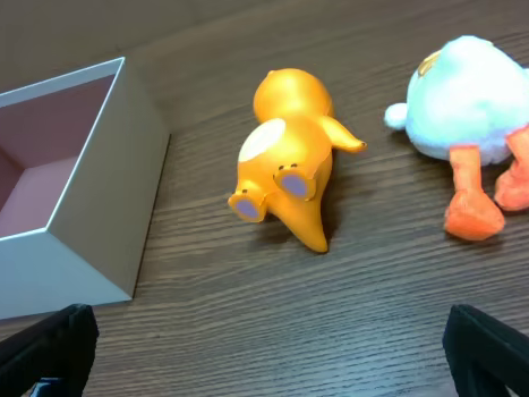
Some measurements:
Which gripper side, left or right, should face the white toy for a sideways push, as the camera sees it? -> right
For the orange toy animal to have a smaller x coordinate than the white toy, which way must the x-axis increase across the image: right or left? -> right
